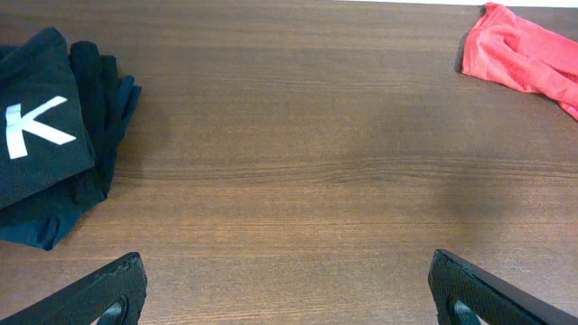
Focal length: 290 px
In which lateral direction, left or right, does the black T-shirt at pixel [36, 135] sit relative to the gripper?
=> Left
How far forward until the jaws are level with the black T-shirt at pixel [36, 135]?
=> 9.1 inches
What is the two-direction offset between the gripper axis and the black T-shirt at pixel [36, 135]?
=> 11.1 inches to the left, then 1.7 inches down
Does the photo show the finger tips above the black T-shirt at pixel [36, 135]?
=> No
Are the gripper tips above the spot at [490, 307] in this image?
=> Yes
